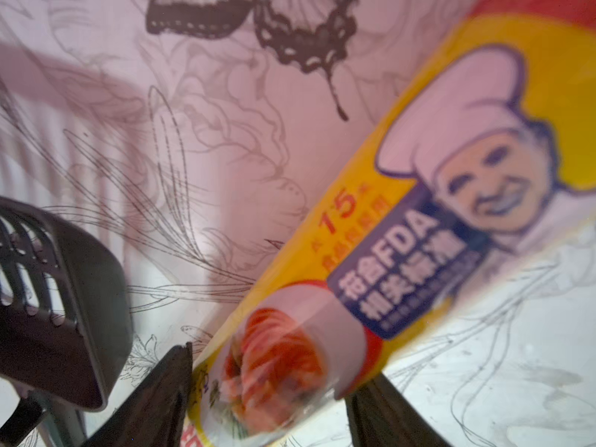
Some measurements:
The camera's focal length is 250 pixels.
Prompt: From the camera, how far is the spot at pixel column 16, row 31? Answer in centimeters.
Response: around 7.2 cm

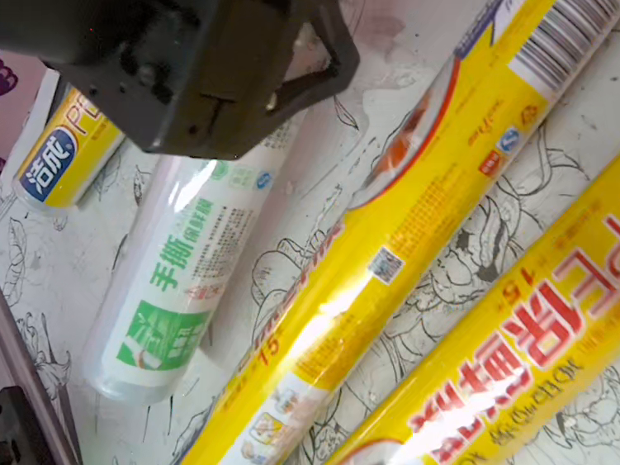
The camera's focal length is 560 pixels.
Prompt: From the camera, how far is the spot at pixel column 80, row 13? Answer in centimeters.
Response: around 13.4 cm

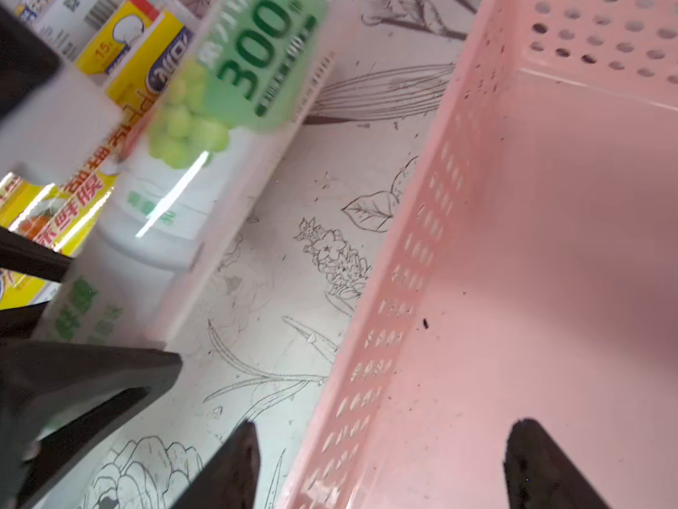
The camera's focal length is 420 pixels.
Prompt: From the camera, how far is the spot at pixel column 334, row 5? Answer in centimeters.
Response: around 14.4 cm

